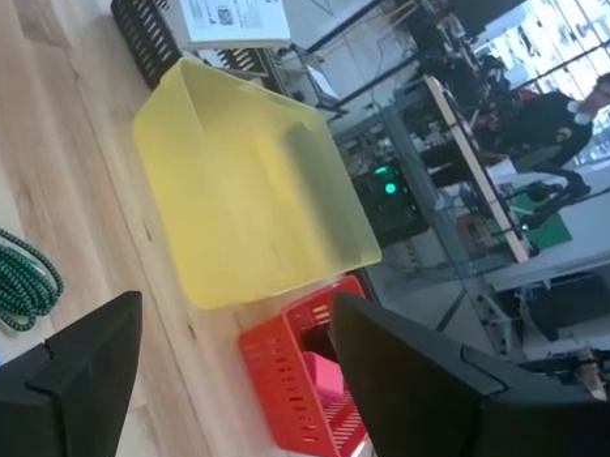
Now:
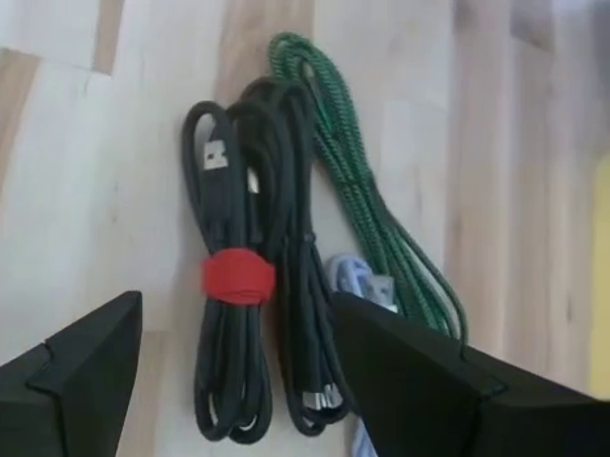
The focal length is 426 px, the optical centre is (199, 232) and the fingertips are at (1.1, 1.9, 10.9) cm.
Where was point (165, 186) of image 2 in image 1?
out of view
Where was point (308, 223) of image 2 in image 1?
out of view
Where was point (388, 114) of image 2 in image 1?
out of view
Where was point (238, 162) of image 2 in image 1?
out of view
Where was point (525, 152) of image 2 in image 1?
[70, 124]
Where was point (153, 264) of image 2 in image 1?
out of view
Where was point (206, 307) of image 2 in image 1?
out of view
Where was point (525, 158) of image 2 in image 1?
[72, 128]
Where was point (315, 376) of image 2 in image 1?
out of view
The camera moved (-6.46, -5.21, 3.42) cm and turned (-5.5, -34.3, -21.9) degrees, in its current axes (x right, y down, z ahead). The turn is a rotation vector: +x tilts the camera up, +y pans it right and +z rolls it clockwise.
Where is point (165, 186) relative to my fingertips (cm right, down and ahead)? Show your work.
Same point in image 1: out of view, so can't triangulate
Estimated depth ≈ 17.6 cm
Right of the camera = (x - centre x) × depth / focal length = (165 - 199) × 17.6 / 426 = -1.4 cm
Down from the camera = (y - centre y) × depth / focal length = (186 - 232) × 17.6 / 426 = -1.9 cm
From the fingertips = (right, down, depth) - fingertips = (-1.4, -1.9, 17.6) - (1.1, 1.9, 10.9) = (-2.5, -3.8, 6.7) cm
Would closing now pinch that exact spot? no
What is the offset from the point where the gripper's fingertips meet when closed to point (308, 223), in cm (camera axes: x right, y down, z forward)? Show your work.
Same point in image 1: out of view, so can't triangulate
Estimated depth ≈ 17.6 cm
Right of the camera = (x - centre x) × depth / focal length = (308 - 199) × 17.6 / 426 = 4.5 cm
Down from the camera = (y - centre y) × depth / focal length = (223 - 232) × 17.6 / 426 = -0.4 cm
From the fingertips = (right, down, depth) - fingertips = (4.5, -0.4, 17.6) - (1.1, 1.9, 10.9) = (3.4, -2.3, 6.7) cm
Would closing now pinch that exact spot? no
